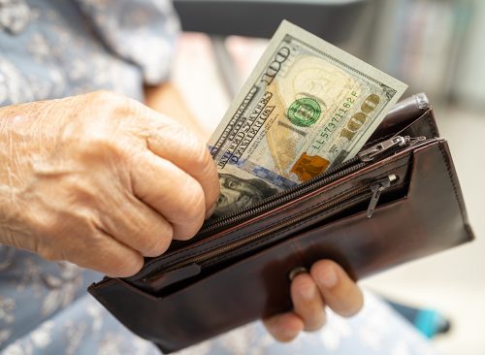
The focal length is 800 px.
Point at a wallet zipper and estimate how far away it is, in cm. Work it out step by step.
Location: (289, 196)
Opposite edges: (144, 279), (427, 140)
Apparent size = sqrt((427 - 144)**2 + (279 - 140)**2) = 315 px
Actual size ~ 15.0 cm
Distance = focal length * actual size / apparent size = 800 * 15.0 / 315 = 38.1 cm
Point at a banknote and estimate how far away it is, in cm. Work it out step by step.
Location: (297, 116)
Opposite edges: (215, 211), (361, 60)
Apparent size = sqrt((361 - 215)**2 + (211 - 60)**2) = 210 px
Actual size ~ 10.0 cm
Distance = focal length * actual size / apparent size = 800 * 10.0 / 210 = 38.1 cm
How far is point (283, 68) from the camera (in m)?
0.371
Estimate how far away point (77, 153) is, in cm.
34.0
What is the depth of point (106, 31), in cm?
52.6
